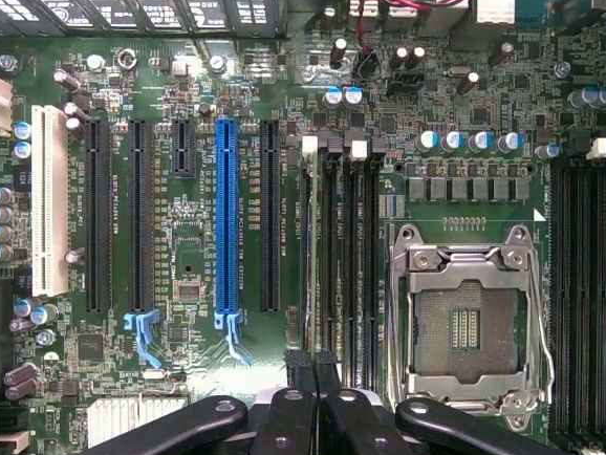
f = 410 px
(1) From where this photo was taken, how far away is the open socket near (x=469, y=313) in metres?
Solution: 0.203 meters
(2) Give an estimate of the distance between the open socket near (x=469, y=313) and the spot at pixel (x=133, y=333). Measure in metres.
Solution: 0.164 meters
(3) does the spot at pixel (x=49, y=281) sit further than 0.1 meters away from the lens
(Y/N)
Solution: Y
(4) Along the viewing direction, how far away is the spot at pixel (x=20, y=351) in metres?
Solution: 0.194 meters
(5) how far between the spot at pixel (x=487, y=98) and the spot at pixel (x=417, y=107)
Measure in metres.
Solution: 0.036 meters
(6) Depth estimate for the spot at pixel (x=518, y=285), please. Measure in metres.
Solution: 0.201 meters
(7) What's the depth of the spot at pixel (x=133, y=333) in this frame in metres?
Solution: 0.198 meters
